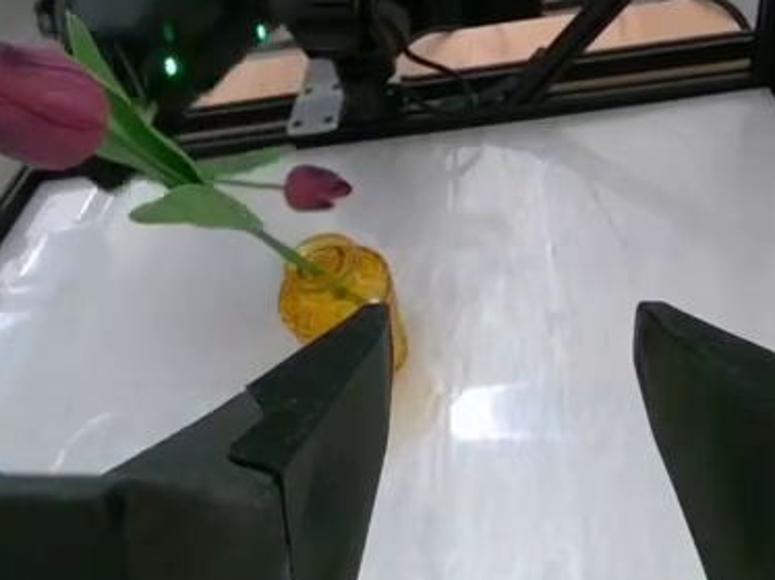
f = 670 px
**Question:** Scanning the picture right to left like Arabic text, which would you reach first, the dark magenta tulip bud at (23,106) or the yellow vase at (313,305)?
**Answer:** the yellow vase

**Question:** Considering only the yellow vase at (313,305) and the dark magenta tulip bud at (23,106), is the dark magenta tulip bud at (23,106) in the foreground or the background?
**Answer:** the foreground

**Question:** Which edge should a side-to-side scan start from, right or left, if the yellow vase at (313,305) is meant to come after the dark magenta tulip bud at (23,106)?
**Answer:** left

